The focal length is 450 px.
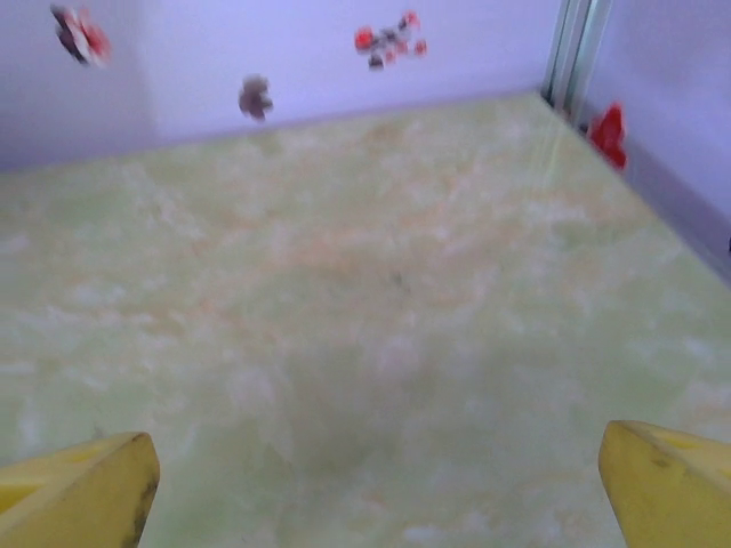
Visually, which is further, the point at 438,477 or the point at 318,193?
the point at 318,193

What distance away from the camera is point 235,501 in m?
0.196

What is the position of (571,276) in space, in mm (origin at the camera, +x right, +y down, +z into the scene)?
(125, 1, 274)

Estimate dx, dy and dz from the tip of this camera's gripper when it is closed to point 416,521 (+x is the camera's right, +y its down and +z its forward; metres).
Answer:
(0.018, 0.067, 0.093)

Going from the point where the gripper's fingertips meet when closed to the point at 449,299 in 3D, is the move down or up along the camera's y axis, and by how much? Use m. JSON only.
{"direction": "up", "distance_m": 0.021}

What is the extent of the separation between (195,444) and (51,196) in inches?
11.36

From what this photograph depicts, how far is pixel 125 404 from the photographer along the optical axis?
234 millimetres

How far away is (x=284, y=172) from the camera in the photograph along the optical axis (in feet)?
1.232

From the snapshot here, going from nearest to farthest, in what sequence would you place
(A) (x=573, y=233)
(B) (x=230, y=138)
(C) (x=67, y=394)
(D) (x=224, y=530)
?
(D) (x=224, y=530) → (C) (x=67, y=394) → (A) (x=573, y=233) → (B) (x=230, y=138)

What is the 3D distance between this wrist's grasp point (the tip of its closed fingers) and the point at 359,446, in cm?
12.5

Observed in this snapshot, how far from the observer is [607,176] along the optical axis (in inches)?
13.47

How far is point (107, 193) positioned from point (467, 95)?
0.357m

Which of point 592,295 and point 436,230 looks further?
point 436,230

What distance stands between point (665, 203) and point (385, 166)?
238mm

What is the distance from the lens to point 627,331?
0.243 meters

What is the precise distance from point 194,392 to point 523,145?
31.9 cm

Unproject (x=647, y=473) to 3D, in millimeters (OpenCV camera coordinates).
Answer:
(50, 35, 79)

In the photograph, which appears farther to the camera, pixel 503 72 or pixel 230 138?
pixel 503 72

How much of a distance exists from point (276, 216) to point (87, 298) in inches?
5.43

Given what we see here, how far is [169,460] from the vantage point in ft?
0.693

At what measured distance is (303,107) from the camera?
1.457 ft

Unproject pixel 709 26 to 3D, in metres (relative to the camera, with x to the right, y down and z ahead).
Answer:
(0.239, -0.174, 0.309)

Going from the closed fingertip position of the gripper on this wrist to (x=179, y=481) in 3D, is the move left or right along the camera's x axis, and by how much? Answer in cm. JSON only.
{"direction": "left", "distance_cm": 8.9}

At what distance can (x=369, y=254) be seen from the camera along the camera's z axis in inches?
11.81

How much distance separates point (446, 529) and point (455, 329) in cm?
10.4

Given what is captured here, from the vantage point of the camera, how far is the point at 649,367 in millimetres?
227

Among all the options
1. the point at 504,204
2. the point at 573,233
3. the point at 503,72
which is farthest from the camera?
the point at 503,72
